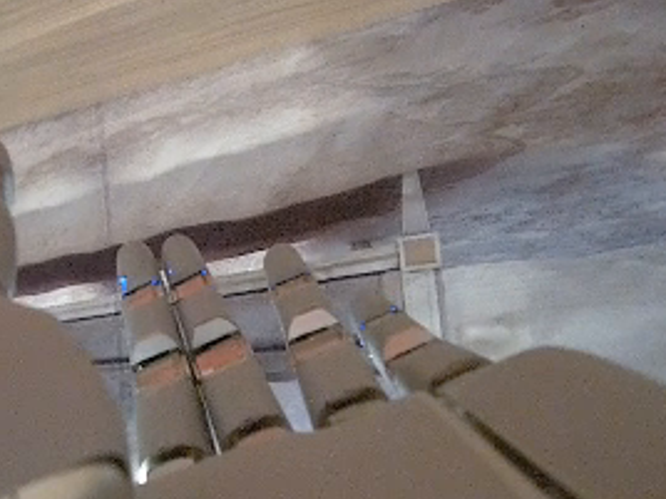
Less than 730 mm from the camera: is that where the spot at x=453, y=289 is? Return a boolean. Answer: true
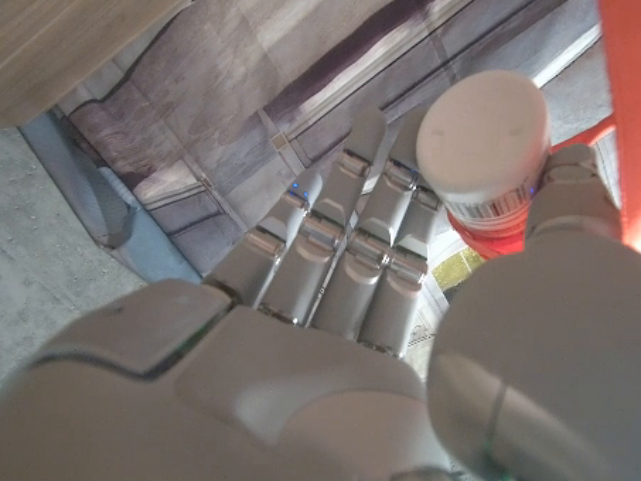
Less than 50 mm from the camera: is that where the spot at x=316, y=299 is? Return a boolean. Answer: false
